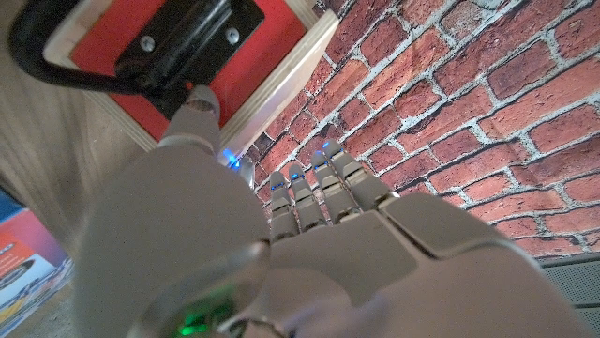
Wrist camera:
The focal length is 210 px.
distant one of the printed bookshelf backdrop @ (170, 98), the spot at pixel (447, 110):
Not in this picture
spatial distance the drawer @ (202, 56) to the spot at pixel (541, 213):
0.73 m
